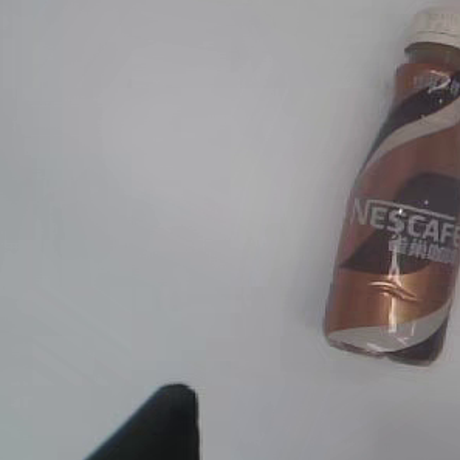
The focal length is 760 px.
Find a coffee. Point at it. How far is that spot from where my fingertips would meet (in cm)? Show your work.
Where the fingertips would meet: pixel (344, 437), depth ≈ 12.0 cm
Coffee: pixel (406, 216), depth ≈ 33.7 cm
Forward = object depth - fingertip depth = 33.7 - 12.0 = 21.7 cm
Right of the fingertips ≈ 3.1 cm
Down from the fingertips ≈ -4.1 cm
Total distance = √(forward² + right² + down²) = √(21.7² + 3.1² + (-4.1)²) = 22.3 cm
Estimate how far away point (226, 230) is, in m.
0.390
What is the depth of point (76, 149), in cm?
39.0
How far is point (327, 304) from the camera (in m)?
0.358
